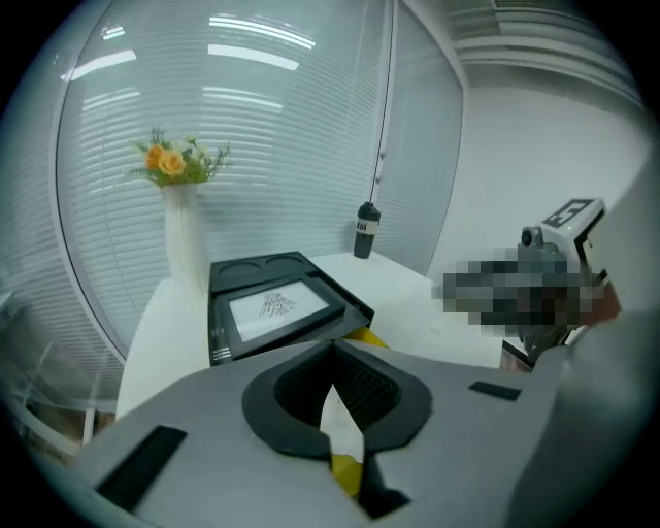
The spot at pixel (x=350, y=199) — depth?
58.8 cm.

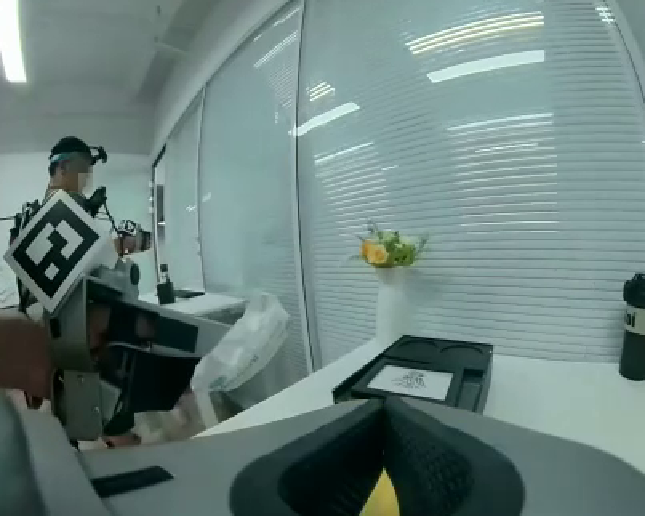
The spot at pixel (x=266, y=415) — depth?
39.7 cm.

